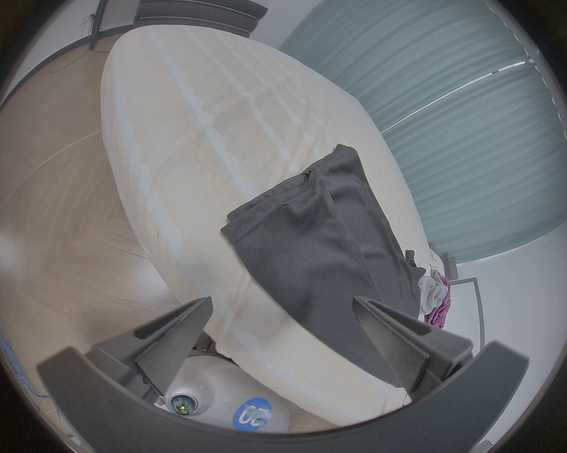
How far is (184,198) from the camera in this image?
0.11m

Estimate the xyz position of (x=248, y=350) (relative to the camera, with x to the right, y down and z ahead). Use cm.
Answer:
(-3.1, 11.0, 11.1)

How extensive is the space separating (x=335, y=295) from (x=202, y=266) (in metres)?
0.14

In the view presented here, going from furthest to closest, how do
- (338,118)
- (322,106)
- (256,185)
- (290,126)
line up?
(338,118) → (322,106) → (290,126) → (256,185)

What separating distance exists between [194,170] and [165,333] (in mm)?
117

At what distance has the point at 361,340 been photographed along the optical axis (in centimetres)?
16.9

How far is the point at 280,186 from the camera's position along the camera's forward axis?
14.2 cm

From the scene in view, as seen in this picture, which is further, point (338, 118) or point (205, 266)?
point (338, 118)

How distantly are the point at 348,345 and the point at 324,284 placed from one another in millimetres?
97

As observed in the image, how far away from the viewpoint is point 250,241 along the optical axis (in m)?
0.12

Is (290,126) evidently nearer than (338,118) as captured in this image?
Yes

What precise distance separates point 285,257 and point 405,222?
0.62 meters

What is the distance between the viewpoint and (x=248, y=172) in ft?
0.47

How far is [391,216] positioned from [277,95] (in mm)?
421

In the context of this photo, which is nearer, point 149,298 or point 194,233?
point 194,233

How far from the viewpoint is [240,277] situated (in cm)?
11.6

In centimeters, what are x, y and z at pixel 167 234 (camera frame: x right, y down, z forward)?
(-8.8, 0.6, 10.0)

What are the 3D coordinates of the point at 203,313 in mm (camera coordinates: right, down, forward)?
(-49, 54, 81)

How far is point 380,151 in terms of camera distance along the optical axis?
60.8 centimetres

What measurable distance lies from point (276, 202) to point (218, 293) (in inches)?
3.48

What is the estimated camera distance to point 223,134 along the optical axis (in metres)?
0.14

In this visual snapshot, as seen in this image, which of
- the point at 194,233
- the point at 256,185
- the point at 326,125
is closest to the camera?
the point at 194,233

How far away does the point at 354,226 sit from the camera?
0.23 metres
